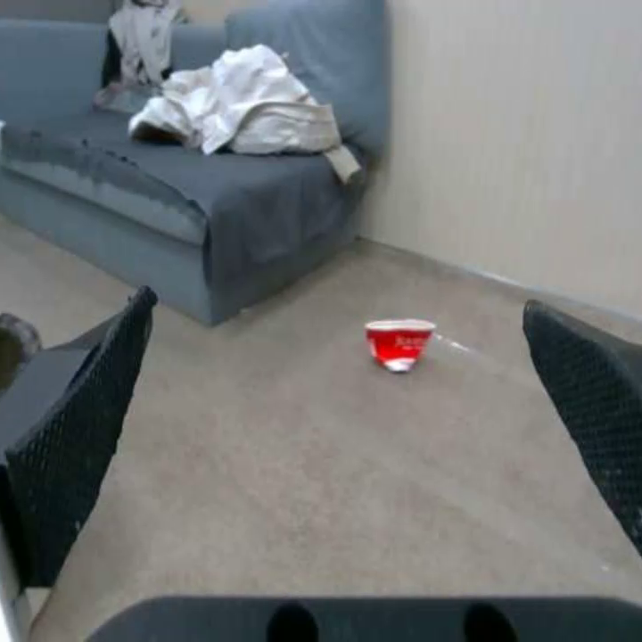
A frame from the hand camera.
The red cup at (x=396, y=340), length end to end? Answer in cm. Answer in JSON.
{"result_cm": 12.5}

